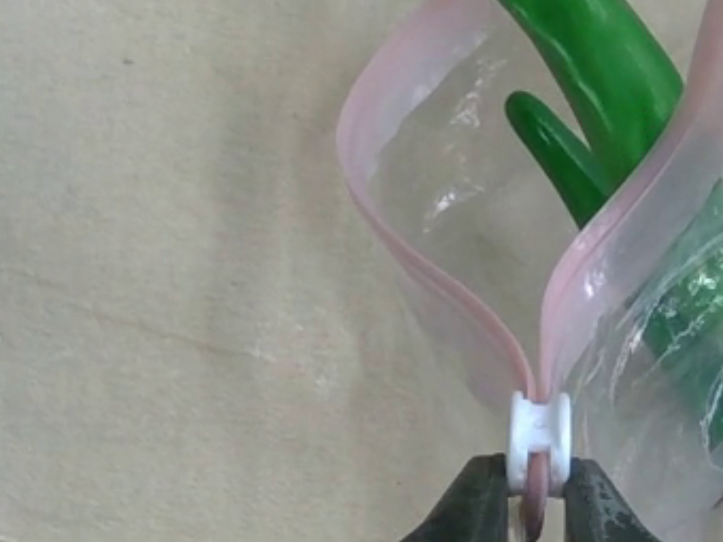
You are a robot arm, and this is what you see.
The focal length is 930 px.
(1) Which is farther away in this picture, the spot at pixel <73, 115> or the spot at pixel <445, 504>?
Solution: The spot at pixel <73, 115>.
(2) Estimate depth: the spot at pixel <241, 330>. Use centimeters. No need to be exact.
Solution: About 22 centimetres.
(3) How far does the camera sit from the spot at pixel <481, 249> in centimeters? No need to be exact.
Solution: About 24 centimetres.
(4) From the camera, how far is the spot at pixel <28, 526> in centimeters? No need to be exact.
Solution: About 21 centimetres.
